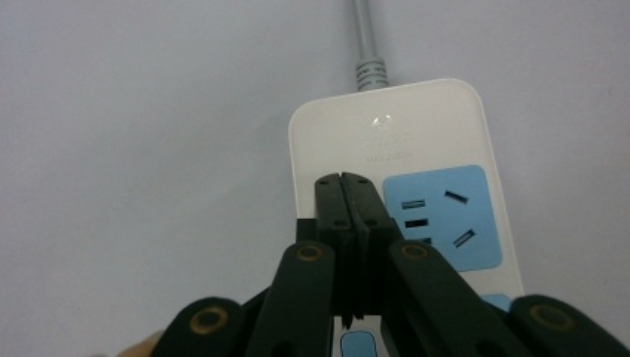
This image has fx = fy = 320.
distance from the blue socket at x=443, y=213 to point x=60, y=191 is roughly 0.186 metres
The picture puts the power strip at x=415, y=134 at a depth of 0.117 metres.
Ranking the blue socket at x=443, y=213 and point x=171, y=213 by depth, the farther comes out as point x=171, y=213.
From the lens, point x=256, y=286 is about 0.145 metres away.
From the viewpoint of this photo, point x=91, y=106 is 0.172 metres away.
